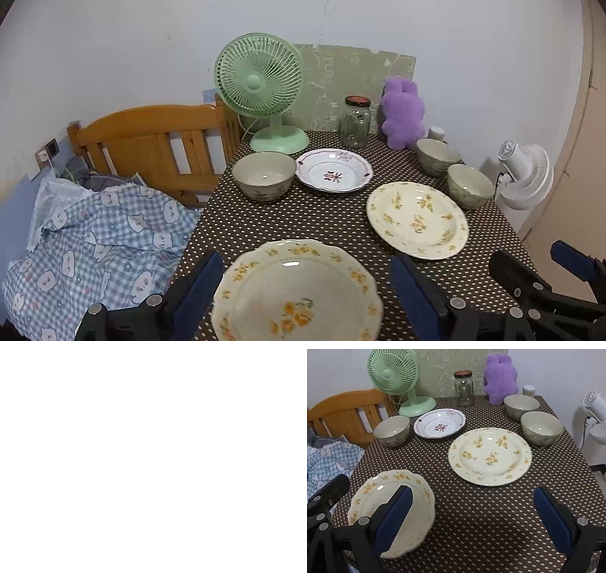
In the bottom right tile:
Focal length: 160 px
How far does the camera sit from the red-patterned white plate at pixel (439, 426)? Report lengths in mm. Leave out the unit. Answer: 528
100 millimetres wide hole, the yellow-flowered plate at pixel (490, 456) pass or not Answer: no
Checking: how far is the yellow-flowered plate at pixel (490, 456) from my camera right now? Report lengths in mm. Leave out the unit. Answer: 411
checking depth order, the green fan at pixel (396, 377) or the purple plush toy at pixel (500, 379) nearer the camera? Answer: green fan
